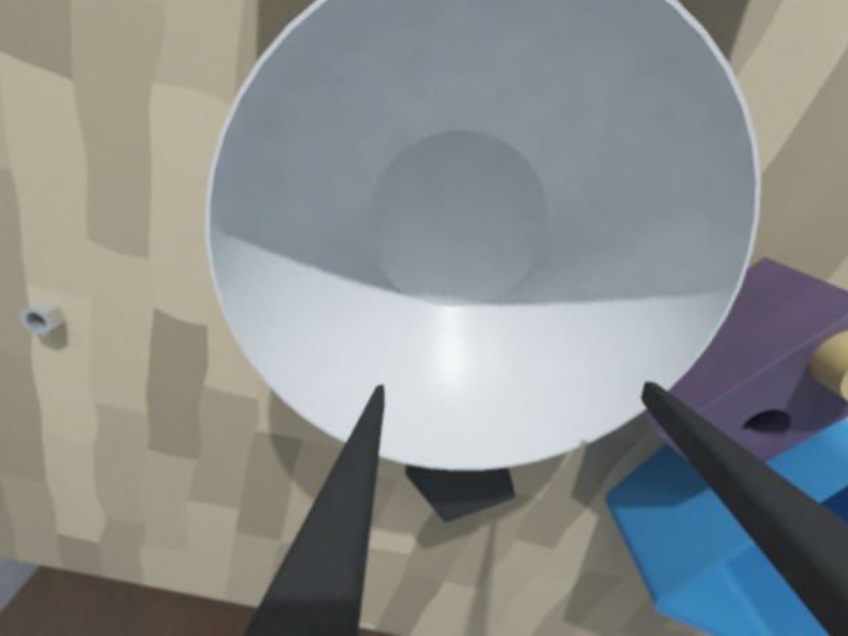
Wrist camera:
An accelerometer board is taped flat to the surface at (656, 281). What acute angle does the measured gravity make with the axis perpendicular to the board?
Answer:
63 degrees.
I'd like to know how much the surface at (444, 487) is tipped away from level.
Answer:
0 degrees.
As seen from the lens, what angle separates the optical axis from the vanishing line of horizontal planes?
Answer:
62 degrees.
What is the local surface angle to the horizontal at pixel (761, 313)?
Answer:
90 degrees.
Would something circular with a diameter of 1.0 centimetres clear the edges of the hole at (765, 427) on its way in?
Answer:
Yes.
